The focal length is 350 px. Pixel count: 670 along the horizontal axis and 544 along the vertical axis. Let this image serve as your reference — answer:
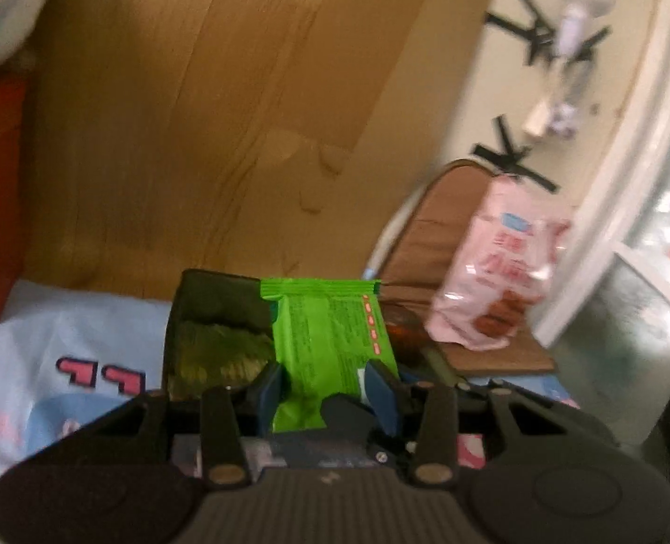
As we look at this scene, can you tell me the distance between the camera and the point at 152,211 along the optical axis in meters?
0.312

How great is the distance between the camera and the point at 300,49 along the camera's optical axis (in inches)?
10.39

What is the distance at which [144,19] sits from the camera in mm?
203

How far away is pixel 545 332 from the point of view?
60.7 cm

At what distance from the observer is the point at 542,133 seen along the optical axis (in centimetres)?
38.1

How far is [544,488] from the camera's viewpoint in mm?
47

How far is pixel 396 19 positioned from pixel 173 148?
242mm

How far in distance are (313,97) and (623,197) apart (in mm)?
584

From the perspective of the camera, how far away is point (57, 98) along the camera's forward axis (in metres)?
0.208

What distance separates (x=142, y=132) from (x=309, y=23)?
0.581 feet

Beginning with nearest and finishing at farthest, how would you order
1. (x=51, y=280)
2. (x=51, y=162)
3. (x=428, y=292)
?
(x=51, y=162), (x=51, y=280), (x=428, y=292)

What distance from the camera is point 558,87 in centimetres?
34.0

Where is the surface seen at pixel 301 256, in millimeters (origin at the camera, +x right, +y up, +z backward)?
(-41, 18, -422)

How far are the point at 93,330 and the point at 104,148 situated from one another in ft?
0.542

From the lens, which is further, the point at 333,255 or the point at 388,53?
the point at 333,255

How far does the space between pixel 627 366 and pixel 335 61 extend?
2.162 ft

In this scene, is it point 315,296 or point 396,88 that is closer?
point 315,296

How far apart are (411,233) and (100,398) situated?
15.12 inches

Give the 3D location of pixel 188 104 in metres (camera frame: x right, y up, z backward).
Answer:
(-0.128, 0.150, -0.265)

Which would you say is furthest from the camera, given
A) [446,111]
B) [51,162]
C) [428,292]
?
[428,292]

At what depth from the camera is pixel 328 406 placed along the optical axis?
14.4cm

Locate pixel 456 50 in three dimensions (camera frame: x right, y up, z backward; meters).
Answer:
(0.129, 0.236, -0.301)
